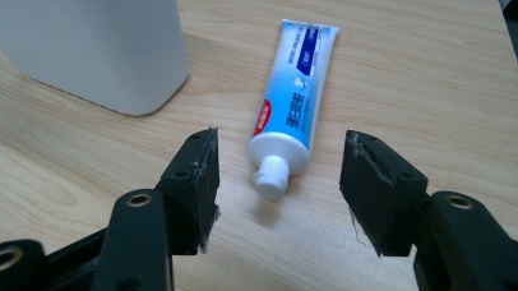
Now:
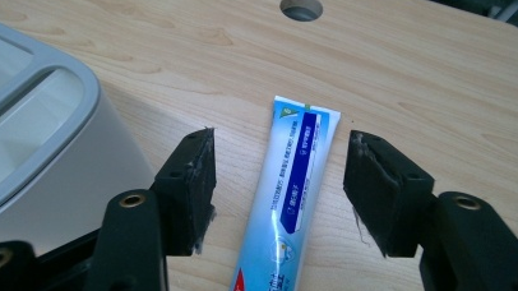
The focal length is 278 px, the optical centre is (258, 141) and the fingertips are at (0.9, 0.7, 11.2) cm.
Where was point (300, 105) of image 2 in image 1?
[303, 23]
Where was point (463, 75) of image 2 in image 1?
[442, 8]
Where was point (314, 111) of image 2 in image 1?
[316, 27]
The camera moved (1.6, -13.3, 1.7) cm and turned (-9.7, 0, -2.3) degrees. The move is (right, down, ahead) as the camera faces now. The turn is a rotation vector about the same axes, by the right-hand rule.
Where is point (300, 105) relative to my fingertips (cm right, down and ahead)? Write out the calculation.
Same point in image 1: (303, 23)
Lens distortion: small
With the camera's turn undone = (303, 23) rotated by (9.7, 0, 2.3) degrees = (313, -35)
Disparity in y = -35 − 105 = -140 px
Pixels from centre = -35 − 141 = -176 px
Depth = (focal length × move down − pixels from centre × move ahead) / disparity = (278 × (-13.3) − (-176) × 1.7) / (-140) = (-3697.4 − (-299.2)) / (-140) = -3398.2 / (-140) = 24.3 cm
Right of the camera = (x − centre x) × depth / focal length = (300 − 258) × 24.3 / 278 = 3.7 cm
Down from the camera = (y − centre y) × depth / focal length = (105 − 141) × 24.3 / 278 = -3.1 cm
From the fingertips = (right, down, depth) − fingertips = (3.7, -3.1, 24.3) − (0.9, 0.7, 11.2) = (2.8, -3.8, 13.1) cm
If I closed now, would that point be between the fingertips? no
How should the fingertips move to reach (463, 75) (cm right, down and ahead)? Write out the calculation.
Same point in image 1: (442, 8)
Lens distortion: small
With the camera's turn undone = (442, 8) rotated by (9.7, 0, 2.3) degrees = (468, -47)
Disparity in y = -47 − 75 = -122 px
Pixels from centre = -47 − 141 = -188 px
Depth = (focal length × move down − pixels from centre × move ahead) / disparity = (278 × (-13.3) − (-188) × 1.7) / (-122) = (-3697.4 − (-319.6)) / (-122) = -3377.8 / (-122) = 27.7 cm
Right of the camera ≈ 20.7 cm
Down from the camera ≈ -6.6 cm
From the fingertips = (right, down, depth) − fingertips = (20.7, -6.6, 27.7) − (0.9, 0.7, 11.2) = (19.8, -7.3, 16.5) cm
If I closed now, would that point be between the fingertips? no
